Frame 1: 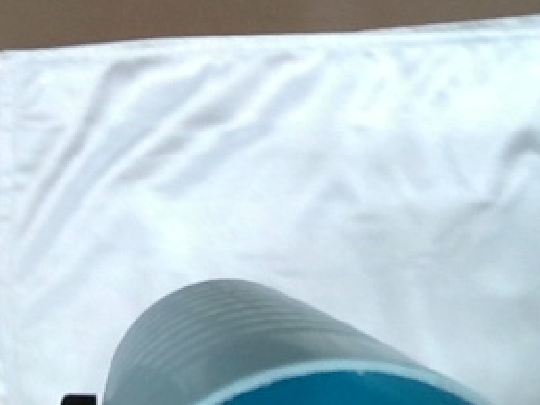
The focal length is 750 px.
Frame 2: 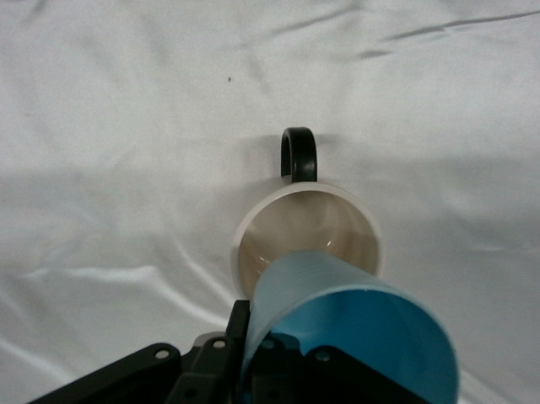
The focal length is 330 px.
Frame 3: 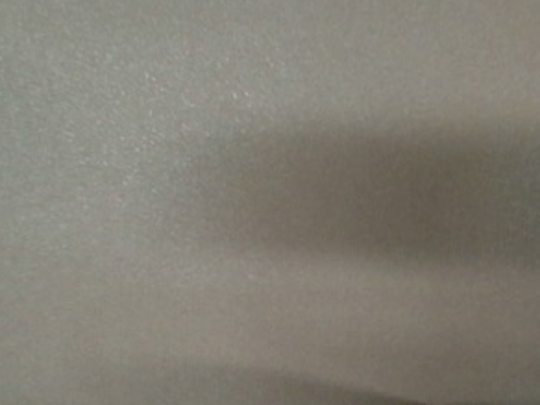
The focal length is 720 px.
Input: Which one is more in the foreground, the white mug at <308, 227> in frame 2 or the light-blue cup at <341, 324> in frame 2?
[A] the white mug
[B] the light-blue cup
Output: B
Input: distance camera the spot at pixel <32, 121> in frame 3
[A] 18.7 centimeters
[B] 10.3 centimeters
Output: A
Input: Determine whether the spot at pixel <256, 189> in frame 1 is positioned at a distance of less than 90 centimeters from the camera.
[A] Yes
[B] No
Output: A
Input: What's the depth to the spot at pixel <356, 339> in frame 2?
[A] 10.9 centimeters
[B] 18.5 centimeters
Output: B
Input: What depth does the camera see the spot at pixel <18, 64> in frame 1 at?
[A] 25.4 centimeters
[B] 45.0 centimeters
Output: B
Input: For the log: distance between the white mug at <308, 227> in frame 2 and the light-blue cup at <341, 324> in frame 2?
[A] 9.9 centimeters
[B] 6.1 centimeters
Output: A
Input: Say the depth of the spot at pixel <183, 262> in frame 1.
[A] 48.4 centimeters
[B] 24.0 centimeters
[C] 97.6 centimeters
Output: A
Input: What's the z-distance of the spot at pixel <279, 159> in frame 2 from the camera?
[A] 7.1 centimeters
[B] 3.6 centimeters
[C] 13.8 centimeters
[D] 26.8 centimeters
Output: D
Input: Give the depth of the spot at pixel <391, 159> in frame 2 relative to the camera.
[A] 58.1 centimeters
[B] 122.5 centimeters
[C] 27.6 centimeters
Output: C
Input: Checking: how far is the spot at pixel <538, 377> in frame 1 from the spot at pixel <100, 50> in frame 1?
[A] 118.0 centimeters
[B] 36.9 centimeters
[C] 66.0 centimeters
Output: B
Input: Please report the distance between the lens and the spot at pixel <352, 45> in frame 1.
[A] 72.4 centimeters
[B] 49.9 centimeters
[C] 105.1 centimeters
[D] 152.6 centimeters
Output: B
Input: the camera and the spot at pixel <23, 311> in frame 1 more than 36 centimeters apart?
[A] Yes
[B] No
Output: A
